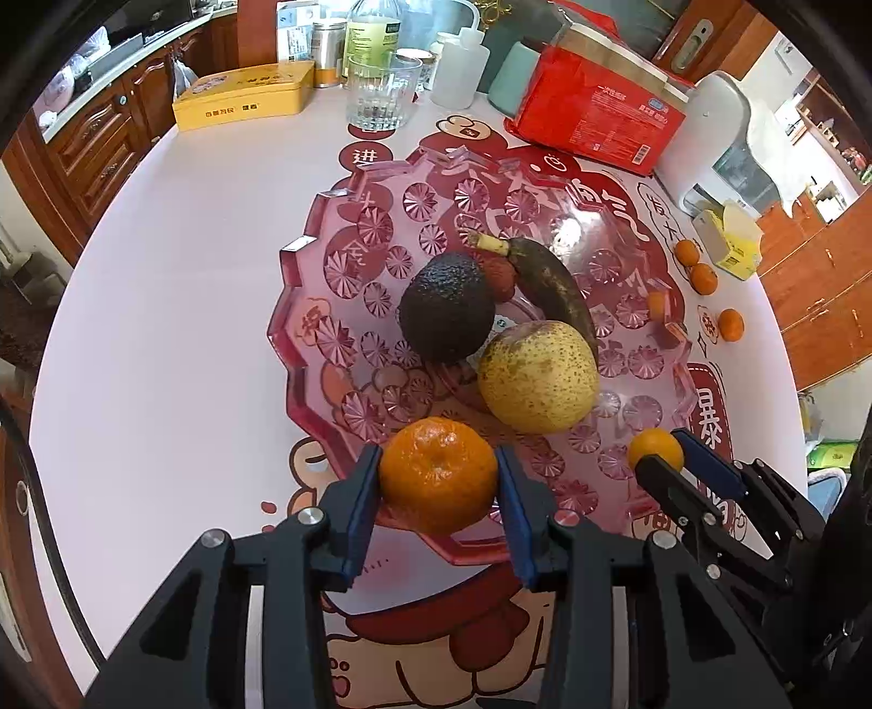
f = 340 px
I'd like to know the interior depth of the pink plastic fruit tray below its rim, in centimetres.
Approximately 6.7 centimeters
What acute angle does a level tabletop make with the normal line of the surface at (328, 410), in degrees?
Approximately 44 deg
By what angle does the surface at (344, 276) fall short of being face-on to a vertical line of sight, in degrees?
Approximately 44 deg
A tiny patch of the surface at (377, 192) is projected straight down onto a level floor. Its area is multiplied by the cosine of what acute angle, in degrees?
Approximately 47 deg
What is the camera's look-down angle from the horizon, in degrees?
Approximately 64 deg
